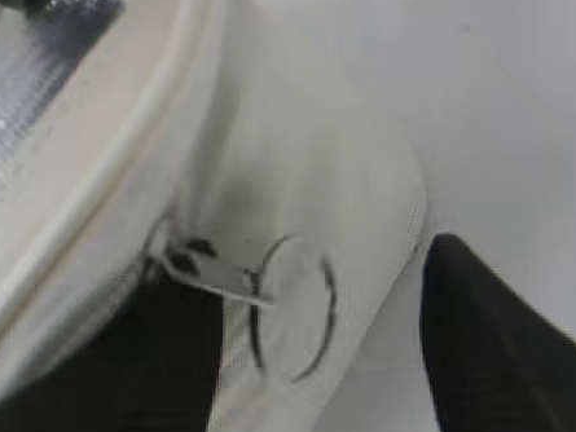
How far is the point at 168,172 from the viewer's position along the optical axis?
84 mm

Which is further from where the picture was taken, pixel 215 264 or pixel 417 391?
pixel 417 391

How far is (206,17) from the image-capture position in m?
0.082

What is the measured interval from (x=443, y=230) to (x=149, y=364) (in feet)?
0.333

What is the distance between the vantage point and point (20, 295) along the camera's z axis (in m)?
0.081

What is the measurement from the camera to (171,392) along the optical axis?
0.300 feet

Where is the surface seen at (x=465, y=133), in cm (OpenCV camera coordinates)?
(4.8, -2.2, 16.8)

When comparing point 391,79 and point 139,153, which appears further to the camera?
point 391,79

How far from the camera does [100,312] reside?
0.086 m

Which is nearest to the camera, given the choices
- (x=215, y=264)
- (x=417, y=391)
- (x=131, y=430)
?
(x=131, y=430)

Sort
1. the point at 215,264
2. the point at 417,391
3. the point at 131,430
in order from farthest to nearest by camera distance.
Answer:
the point at 417,391
the point at 215,264
the point at 131,430

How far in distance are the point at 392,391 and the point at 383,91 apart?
8.2cm

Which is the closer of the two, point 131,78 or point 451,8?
point 131,78

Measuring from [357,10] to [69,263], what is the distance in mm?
138

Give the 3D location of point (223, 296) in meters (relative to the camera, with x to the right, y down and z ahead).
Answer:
(-0.010, 0.013, 0.103)

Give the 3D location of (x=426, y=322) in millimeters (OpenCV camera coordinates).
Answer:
(25, 19, 116)

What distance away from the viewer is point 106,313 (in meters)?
0.088

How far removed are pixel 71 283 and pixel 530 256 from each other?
111 mm

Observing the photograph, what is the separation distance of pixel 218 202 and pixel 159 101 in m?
0.019

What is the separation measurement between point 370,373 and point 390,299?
1.9 centimetres

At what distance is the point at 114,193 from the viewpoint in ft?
0.267

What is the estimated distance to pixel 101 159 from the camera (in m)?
0.081

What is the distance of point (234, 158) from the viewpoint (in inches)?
3.66
